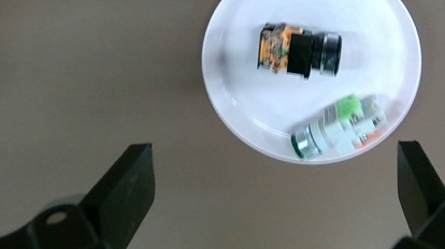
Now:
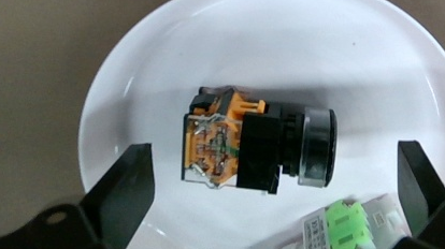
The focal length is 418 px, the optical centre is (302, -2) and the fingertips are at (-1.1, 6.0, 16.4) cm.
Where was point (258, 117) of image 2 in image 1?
[299, 35]
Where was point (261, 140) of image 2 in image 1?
[301, 46]
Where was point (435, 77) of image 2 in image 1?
[399, 20]
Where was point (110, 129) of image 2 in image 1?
[218, 43]
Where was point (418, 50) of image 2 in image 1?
[389, 5]
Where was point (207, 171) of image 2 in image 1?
[271, 63]
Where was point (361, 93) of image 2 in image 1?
[357, 29]
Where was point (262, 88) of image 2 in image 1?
[301, 24]
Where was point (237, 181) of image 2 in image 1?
[287, 69]
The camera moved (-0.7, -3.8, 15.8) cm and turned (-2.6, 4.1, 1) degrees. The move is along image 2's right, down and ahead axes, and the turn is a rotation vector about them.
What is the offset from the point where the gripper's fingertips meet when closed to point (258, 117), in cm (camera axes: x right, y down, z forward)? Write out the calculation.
In image 1: (299, 35)
Lens distortion: small
Corrected for the turn = (299, 35) rotated by (2.6, -4.1, -1) degrees = (270, 16)
Shift in y = 16 - 117 = -101 px
Pixels from centre = 16 - (-2) = 18 px
Depth = (focal length * move down - pixels from centre * move ahead) / shift = (418 * (-3.8) - 18 * 15.8) / (-101) = (-1588.4 - 284.4) / (-101) = -1872.8 / (-101) = 18.5 cm
Right of the camera = (x - centre x) * depth / focal length = (258 - 302) * 18.5 / 418 = -1.9 cm
Down from the camera = (y - centre y) * depth / focal length = (117 - (-2)) * 18.5 / 418 = 5.3 cm
Offset = (right, down, depth) - fingertips = (-1.9, 5.3, 18.5) - (-1.1, 6.0, 16.4) = (-0.8, -0.7, 2.1) cm
Would closing now pinch that exact spot? no
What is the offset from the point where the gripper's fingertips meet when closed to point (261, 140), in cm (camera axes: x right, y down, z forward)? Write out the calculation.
In image 1: (301, 46)
Lens distortion: small
Corrected for the turn = (301, 46) rotated by (2.6, -4.1, -1) degrees = (272, 27)
Shift in y = 27 - 140 = -113 px
Pixels from centre = 27 - (-2) = 29 px
Depth = (focal length * move down - pixels from centre * move ahead) / shift = (418 * (-3.8) - 29 * 15.8) / (-113) = (-1588.4 - 458.2) / (-113) = -2046.6 / (-113) = 18.1 cm
Right of the camera = (x - centre x) * depth / focal length = (261 - 302) * 18.1 / 418 = -1.8 cm
Down from the camera = (y - centre y) * depth / focal length = (140 - (-2)) * 18.1 / 418 = 6.1 cm
Offset = (right, down, depth) - fingertips = (-1.8, 6.1, 18.1) - (-1.1, 6.0, 16.4) = (-0.7, 0.1, 1.7) cm
Would closing now pinch that exact spot? no
